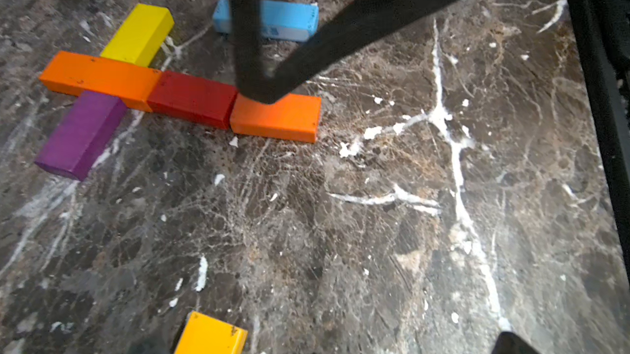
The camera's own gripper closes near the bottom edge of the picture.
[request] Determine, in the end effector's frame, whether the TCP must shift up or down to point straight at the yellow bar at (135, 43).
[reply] Shift up.
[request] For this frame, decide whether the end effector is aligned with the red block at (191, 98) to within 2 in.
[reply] no
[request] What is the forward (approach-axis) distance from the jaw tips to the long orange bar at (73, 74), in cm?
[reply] 18.7 cm.
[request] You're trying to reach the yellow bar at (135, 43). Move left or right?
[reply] Easy: left.
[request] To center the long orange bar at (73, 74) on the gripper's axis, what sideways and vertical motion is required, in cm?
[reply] Go 18.7 cm left and 3.0 cm up.
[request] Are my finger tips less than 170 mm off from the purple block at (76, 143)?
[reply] no
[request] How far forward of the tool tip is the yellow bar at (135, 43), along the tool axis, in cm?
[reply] Something like 21.2 cm.
